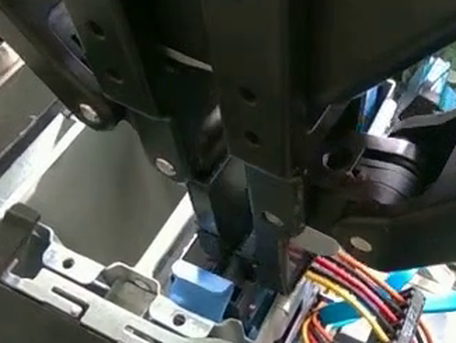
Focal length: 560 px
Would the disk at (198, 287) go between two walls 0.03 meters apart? yes
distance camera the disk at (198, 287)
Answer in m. 0.145
